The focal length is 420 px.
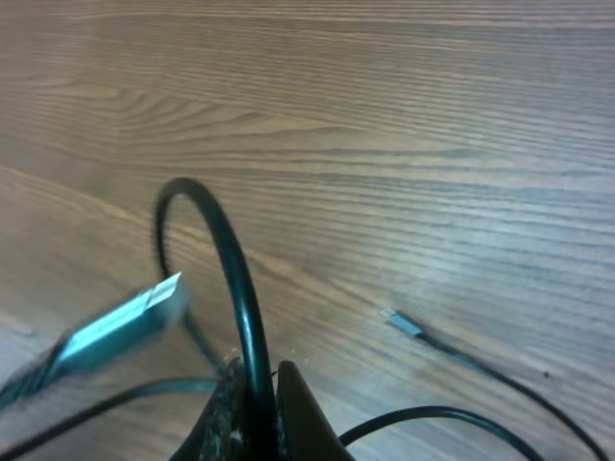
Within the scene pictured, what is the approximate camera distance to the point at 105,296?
405mm

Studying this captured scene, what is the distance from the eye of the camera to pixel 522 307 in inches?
11.06

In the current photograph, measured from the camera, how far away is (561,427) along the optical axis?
0.26m

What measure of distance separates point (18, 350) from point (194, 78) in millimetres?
357

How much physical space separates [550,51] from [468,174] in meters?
0.10

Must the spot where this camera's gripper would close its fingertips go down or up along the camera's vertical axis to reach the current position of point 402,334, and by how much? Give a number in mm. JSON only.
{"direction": "down", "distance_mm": 40}

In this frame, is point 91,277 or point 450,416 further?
point 91,277

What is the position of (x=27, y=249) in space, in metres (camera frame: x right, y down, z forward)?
(-0.328, 0.022, 0.458)

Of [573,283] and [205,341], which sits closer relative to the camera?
[573,283]

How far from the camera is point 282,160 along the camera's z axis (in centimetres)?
35.8

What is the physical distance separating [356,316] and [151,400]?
0.21 meters

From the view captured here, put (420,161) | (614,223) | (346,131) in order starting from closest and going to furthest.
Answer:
1. (614,223)
2. (420,161)
3. (346,131)

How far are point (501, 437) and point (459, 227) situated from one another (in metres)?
0.14

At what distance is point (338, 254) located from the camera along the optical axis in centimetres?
32.8

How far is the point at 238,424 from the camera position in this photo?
65 mm

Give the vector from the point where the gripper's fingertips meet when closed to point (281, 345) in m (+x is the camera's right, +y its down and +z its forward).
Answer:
(-0.013, 0.058, 0.239)

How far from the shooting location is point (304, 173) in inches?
13.75

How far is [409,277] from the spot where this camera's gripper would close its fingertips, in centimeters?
22.8

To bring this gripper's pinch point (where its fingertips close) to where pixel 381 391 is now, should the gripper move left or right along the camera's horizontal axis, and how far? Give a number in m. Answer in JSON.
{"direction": "right", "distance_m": 0.060}

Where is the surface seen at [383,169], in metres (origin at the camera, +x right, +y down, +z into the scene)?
(0.058, -0.047, 0.326)

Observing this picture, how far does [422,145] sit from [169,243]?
0.24 meters

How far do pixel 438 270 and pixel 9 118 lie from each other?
1.813 ft

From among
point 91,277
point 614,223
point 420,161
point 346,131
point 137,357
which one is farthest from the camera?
point 91,277

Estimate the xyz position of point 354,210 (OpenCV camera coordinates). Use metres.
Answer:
(0.036, -0.016, 0.329)

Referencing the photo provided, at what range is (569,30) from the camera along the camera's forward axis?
296 mm

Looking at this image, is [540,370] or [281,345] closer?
[540,370]

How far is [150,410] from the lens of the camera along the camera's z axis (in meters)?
0.37
